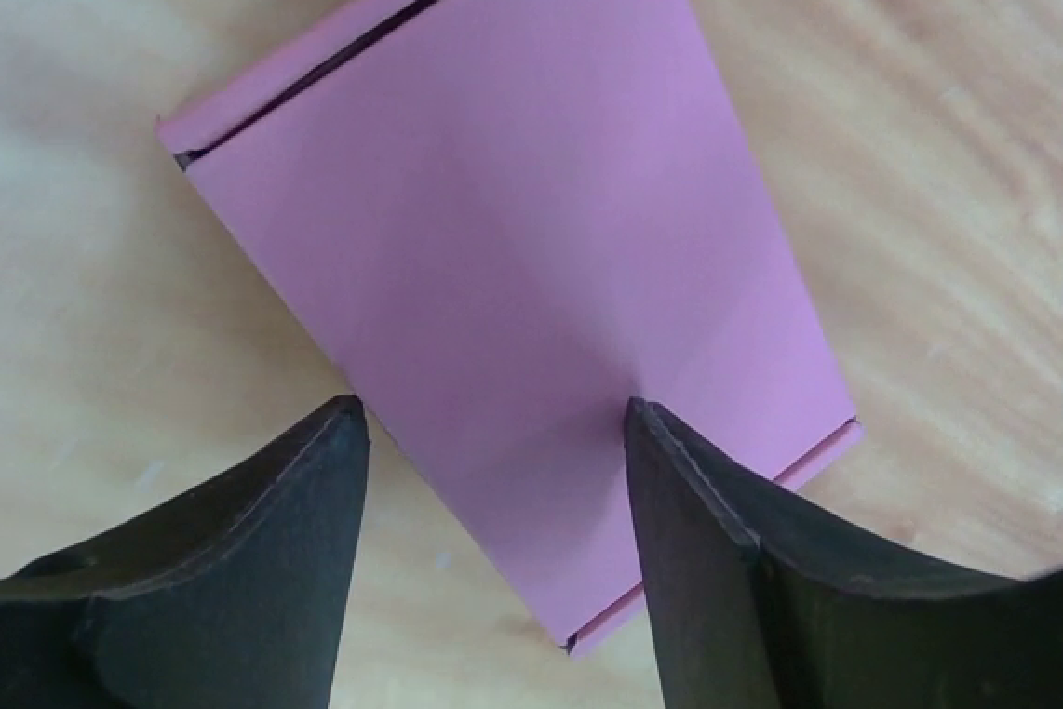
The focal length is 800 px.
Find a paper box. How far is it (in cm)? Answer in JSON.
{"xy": [522, 239], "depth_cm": 13.4}
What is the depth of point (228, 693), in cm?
7.4
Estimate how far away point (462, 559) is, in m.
0.18
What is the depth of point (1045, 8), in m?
0.19
